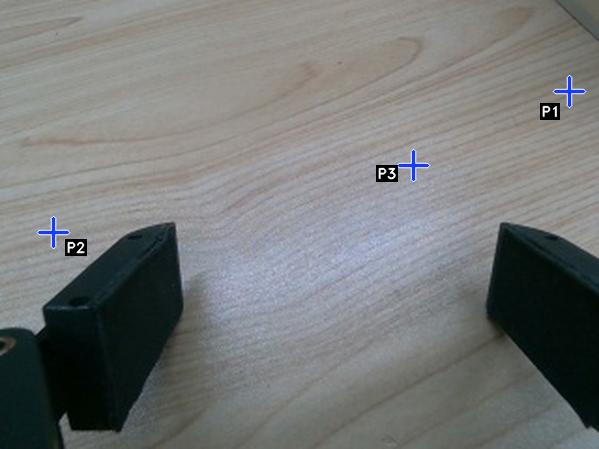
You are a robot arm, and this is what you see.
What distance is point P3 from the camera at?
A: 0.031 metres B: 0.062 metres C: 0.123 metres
C
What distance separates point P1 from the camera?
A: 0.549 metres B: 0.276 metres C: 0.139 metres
C
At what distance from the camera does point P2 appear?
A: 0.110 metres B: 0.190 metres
A
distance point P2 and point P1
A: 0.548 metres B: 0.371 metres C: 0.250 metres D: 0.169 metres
D
